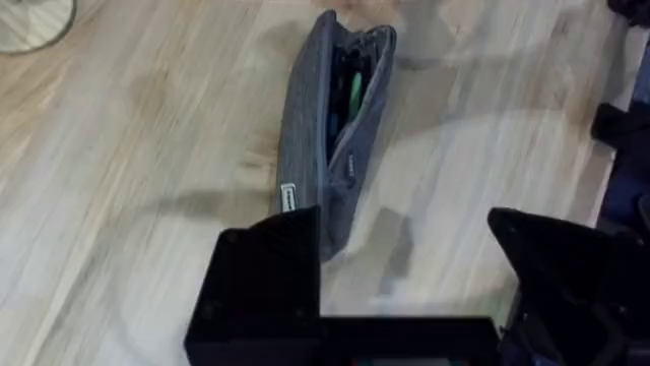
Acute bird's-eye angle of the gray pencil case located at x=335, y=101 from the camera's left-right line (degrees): 80
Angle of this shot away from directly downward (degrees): 11
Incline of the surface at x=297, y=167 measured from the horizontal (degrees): 63
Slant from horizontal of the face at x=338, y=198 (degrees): 57
